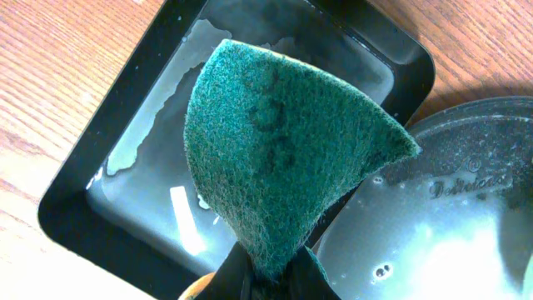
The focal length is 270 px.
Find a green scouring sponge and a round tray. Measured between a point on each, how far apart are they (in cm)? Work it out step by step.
Green scouring sponge: pixel (283, 150), depth ≈ 7.1 cm
Round tray: pixel (450, 217), depth ≈ 25.0 cm
Offset across the image ≈ 17.8 cm
Depth offset = 25.0 − 7.1 = 17.9 cm
Straight-line distance = √(offset across the image² + depth offset²) = √(17.8² + 17.9²) = 25.2 cm
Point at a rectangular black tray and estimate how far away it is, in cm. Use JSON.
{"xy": [67, 221], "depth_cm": 21.4}
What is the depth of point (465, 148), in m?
0.241
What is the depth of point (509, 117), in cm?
23.8
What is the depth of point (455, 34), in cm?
23.4
